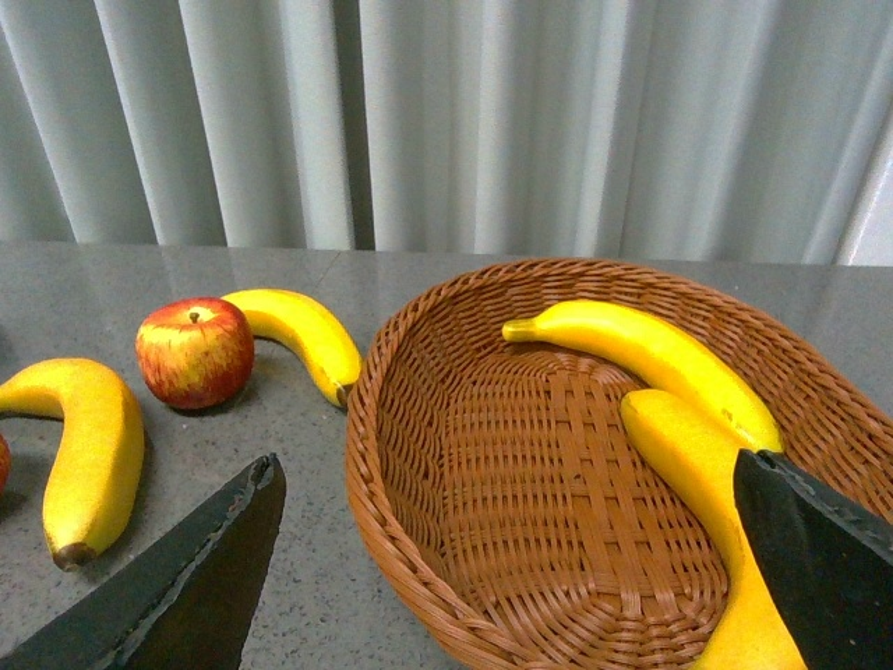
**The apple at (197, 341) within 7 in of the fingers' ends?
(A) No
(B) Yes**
A

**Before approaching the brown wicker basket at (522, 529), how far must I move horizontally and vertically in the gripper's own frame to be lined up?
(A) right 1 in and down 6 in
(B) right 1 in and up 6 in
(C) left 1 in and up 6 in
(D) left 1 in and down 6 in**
A

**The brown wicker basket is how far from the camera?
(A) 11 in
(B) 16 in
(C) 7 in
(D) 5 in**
A

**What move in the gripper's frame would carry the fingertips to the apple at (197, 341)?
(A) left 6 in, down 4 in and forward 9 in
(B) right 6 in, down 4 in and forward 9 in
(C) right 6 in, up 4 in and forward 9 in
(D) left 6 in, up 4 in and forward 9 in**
A

